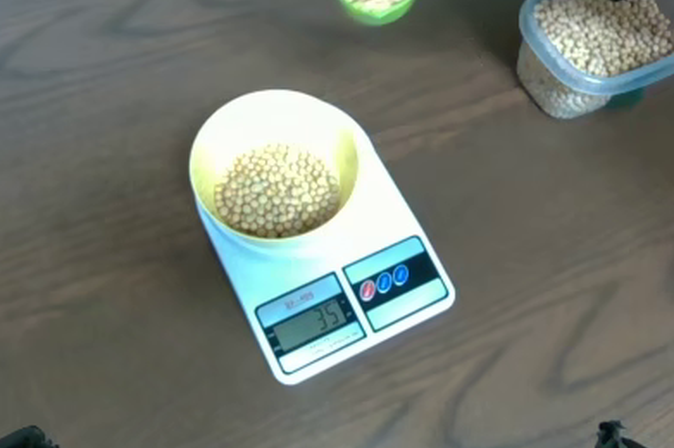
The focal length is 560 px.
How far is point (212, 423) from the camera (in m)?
0.40
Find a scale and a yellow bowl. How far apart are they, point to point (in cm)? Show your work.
Scale: at (343, 285), depth ≈ 42.4 cm
Yellow bowl: at (274, 116), depth ≈ 41.5 cm
Offset across the image ≈ 13.5 cm
Depth offset = 42.4 - 41.5 = 0.9 cm
Total distance = √(offset across the image² + depth offset²) = √(13.5² + 0.9²) = 13.5 cm
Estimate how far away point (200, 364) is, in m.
0.42
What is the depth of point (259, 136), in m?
0.42
